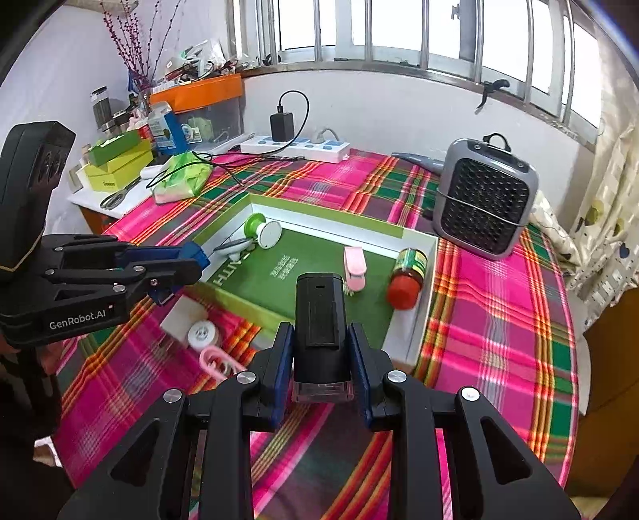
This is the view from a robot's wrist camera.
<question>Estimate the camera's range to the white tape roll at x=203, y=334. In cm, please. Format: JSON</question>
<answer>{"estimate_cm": 18.3}</answer>
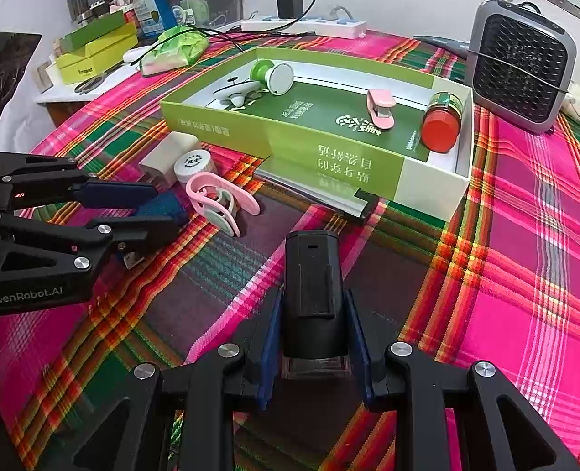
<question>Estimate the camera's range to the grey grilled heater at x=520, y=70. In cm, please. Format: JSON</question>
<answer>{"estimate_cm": 16.6}</answer>
